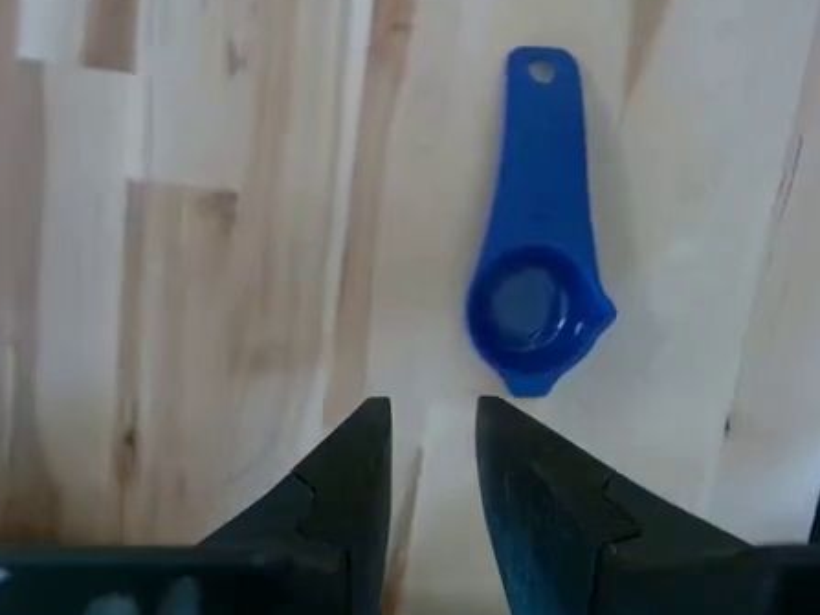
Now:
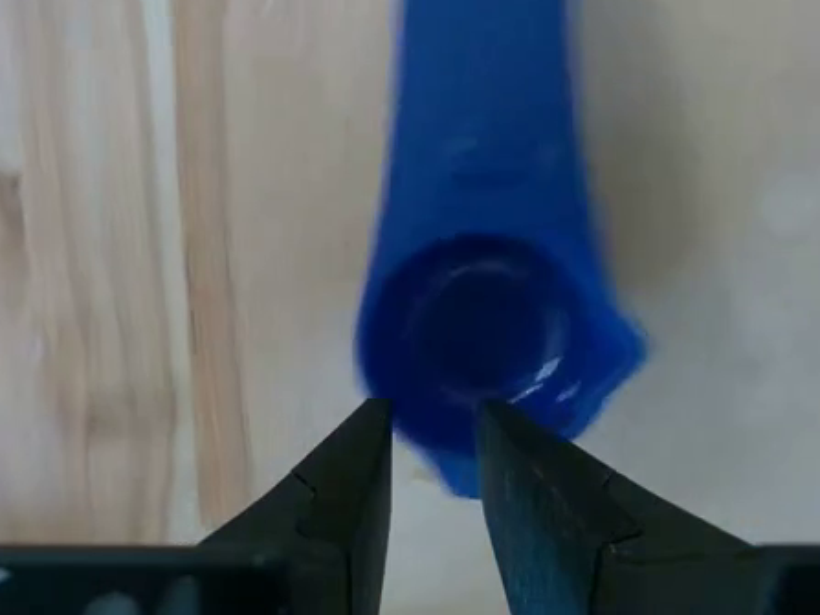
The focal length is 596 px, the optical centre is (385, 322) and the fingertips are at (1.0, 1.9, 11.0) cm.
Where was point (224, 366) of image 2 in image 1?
[358, 324]
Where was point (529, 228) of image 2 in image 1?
[561, 243]
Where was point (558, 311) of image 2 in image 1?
[565, 294]
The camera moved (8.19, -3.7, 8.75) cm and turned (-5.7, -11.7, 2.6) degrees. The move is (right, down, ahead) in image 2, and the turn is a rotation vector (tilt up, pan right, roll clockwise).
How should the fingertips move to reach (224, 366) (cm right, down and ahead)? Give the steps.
In image 1: (358, 324)
Lens distortion: small
Without the rotation = (358, 324) rotated by (5.7, 11.7, -2.6) degrees = (480, 262)
Parallax in x = 480 - 224 = 256 px
Pixels from centre = 480 - 385 = 95 px
Depth = (focal length * move right - pixels from centre * move ahead) / parallax = (596 * 8.19 - 95 * 8.75) / 256 = (4881.24 - 831.25) / 256 = 4049.99 / 256 = 15.8 cm
Right of the camera = (x - centre x) * depth / focal length = (224 - 385) * 15.8 / 596 = -4.3 cm
Down from the camera = (y - centre y) * depth / focal length = (366 - 322) * 15.8 / 596 = 1.2 cm
Offset = (right, down, depth) - fingertips = (-4.3, 1.2, 15.8) - (1.0, 1.9, 11.0) = (-5.3, -0.7, 4.8) cm
Would closing now pinch that exact spot? no
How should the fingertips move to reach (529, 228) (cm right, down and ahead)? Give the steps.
In image 1: (561, 243)
Lens distortion: small
Without the rotation = (561, 243) rotated by (5.7, 11.7, -2.6) degrees = (703, 160)
Parallax in x = 703 - 529 = 174 px
Pixels from centre = 703 - 385 = 318 px
Depth = (focal length * move right - pixels from centre * move ahead) / parallax = (596 * 8.19 - 318 * 8.75) / 174 = (4881.24 - 2782.5) / 174 = 2098.74 / 174 = 12.1 cm
Right of the camera = (x - centre x) * depth / focal length = (529 - 385) * 12.1 / 596 = 2.9 cm
Down from the camera = (y - centre y) * depth / focal length = (228 - 322) * 12.1 / 596 = -1.9 cm
Offset = (right, down, depth) - fingertips = (2.9, -1.9, 12.1) - (1.0, 1.9, 11.0) = (1.9, -3.8, 1.1) cm
Would closing now pinch that exact spot? no
